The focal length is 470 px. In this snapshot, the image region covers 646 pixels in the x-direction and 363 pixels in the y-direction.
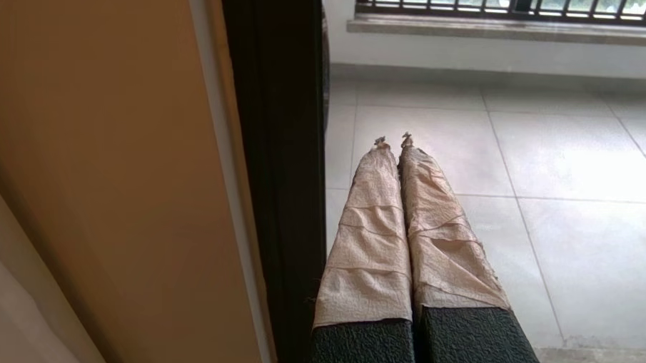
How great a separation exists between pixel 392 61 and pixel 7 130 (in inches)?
85.08

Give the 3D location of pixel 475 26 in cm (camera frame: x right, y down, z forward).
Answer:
(78.0, -79.4, 234.5)

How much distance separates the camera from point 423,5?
8.091ft

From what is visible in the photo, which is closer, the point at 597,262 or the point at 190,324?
the point at 190,324

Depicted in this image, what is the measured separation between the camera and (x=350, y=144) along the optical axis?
209.4 centimetres

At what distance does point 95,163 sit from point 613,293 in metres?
1.584

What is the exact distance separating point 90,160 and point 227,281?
279mm

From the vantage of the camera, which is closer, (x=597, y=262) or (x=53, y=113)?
(x=53, y=113)

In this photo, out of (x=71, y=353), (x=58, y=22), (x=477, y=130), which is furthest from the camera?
(x=477, y=130)

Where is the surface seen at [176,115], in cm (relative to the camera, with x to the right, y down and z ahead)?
(-16.8, -7.5, 55.1)

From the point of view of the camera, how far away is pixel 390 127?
2.160 meters

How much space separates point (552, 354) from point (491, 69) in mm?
1615

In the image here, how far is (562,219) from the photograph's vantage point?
1725 millimetres

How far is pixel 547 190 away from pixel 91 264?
168.7 cm

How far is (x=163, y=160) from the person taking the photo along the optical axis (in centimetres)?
59.8

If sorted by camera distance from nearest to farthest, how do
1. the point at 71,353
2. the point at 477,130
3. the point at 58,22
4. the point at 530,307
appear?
the point at 58,22 < the point at 71,353 < the point at 530,307 < the point at 477,130

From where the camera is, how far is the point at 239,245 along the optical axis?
71.1 cm

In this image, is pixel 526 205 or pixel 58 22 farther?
pixel 526 205

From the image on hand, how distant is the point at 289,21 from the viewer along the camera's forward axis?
0.561 metres

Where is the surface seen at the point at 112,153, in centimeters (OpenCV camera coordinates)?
(-26.1, -3.4, 59.7)

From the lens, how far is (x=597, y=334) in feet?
4.523

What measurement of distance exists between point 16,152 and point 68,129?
90 millimetres

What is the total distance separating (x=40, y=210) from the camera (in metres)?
0.674
